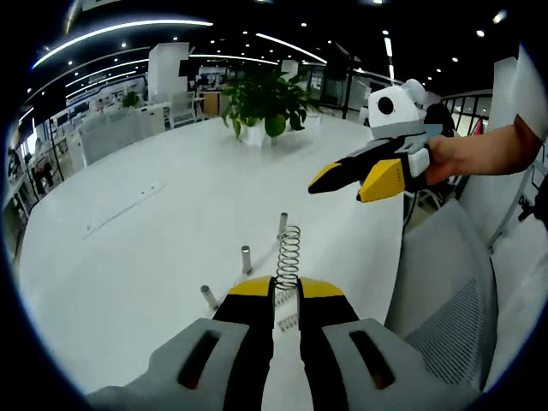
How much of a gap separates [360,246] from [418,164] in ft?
0.792

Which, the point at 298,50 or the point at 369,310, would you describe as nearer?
the point at 369,310

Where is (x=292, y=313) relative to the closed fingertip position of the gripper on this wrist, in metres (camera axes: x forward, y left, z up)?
(0.104, -0.012, -0.102)

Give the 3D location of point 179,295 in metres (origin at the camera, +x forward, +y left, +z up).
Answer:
(0.214, 0.154, -0.145)

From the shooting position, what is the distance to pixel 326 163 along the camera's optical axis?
640mm

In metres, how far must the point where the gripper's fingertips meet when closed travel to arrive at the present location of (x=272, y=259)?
0.186

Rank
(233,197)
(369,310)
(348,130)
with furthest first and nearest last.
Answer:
1. (348,130)
2. (233,197)
3. (369,310)

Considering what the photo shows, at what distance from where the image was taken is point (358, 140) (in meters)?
0.993

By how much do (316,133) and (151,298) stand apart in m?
1.038

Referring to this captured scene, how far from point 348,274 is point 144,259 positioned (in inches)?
14.49

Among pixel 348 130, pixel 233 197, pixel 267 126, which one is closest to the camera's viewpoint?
pixel 233 197

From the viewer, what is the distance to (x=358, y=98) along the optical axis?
4706 mm

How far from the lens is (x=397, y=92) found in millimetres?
154

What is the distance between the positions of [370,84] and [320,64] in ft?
5.552

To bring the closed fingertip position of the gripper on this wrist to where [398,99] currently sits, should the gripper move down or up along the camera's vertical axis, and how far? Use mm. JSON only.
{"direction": "up", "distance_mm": 177}

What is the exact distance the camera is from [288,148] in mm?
717

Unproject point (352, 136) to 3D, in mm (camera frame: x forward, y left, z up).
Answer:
(1062, -461, 412)

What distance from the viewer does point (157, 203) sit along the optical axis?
0.371 m

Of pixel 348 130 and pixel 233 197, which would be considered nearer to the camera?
pixel 233 197

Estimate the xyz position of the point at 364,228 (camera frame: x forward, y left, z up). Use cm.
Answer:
(37.8, -18.9, -6.4)

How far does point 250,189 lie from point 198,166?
22.0cm

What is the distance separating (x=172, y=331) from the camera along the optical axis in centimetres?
16.5

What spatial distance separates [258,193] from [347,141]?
2.347 feet

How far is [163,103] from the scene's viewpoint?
227.5 cm

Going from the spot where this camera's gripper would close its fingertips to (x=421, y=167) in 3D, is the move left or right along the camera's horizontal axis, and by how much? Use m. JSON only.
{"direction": "right", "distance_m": 0.130}

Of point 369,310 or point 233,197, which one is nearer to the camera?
point 369,310

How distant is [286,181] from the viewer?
19.76 inches
